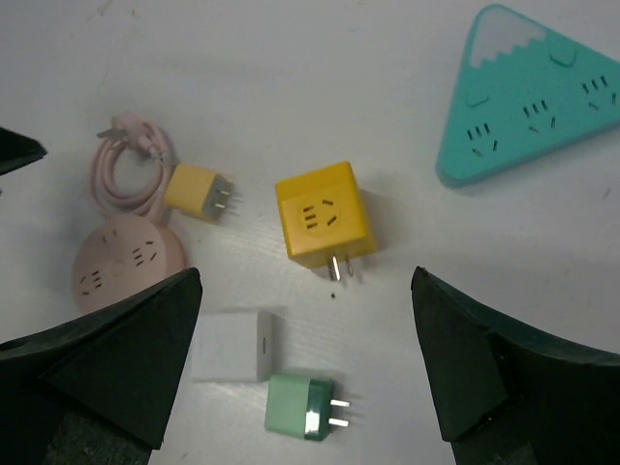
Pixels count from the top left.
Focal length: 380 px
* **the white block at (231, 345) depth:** 29.0 cm
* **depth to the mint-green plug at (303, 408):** 26.8 cm
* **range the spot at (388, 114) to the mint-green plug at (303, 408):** 24.8 cm
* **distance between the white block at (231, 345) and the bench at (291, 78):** 25.3 cm
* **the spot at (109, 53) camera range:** 44.7 cm
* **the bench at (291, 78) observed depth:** 37.2 cm
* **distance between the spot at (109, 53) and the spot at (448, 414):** 51.5 cm
